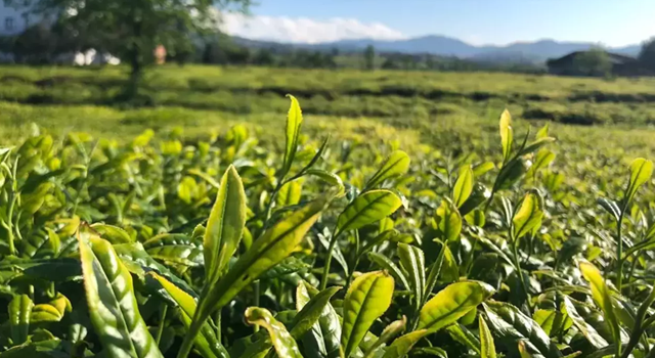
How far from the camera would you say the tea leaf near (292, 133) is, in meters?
Close to 0.459 meters.
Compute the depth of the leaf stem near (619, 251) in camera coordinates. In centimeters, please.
About 46.2 centimeters.
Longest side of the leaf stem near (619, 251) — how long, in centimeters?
I'd put the leaf stem near (619, 251) at 4.7 centimeters.
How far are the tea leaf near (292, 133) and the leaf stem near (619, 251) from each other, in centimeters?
Around 18.2 centimeters, point to point.
